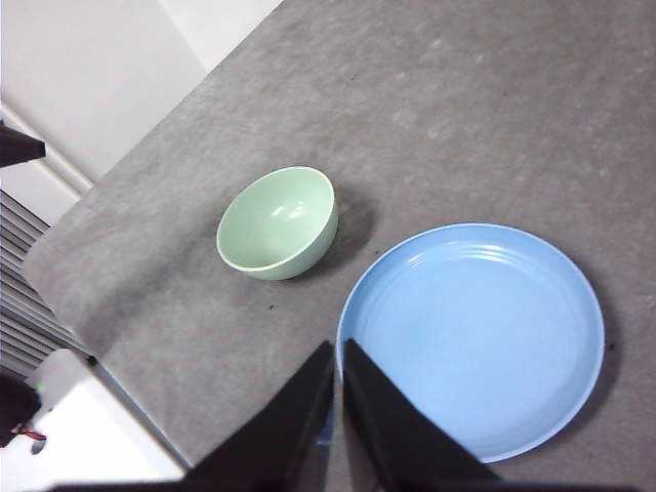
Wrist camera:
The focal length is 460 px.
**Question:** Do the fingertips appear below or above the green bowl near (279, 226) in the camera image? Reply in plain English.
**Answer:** The fingertips appear below the green bowl near (279, 226) in the camera image.

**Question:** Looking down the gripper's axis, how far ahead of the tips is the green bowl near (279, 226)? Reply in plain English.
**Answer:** For the fingertips to be even with the green bowl near (279, 226), the arm must advance 40.7 cm.

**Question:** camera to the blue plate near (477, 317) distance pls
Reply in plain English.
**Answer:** The depth of the blue plate near (477, 317) is 37.7 cm.

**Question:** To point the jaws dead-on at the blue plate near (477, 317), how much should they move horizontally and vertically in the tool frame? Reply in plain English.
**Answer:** To center the blue plate near (477, 317) on the tool axis, the gripper moves 11.4 cm right and 11.9 cm down.

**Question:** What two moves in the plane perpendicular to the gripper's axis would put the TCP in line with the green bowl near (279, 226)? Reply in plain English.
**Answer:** To line the gripper up with the green bowl near (279, 226) in its own frame, it should move 6.7 cm left and 10.3 cm down.

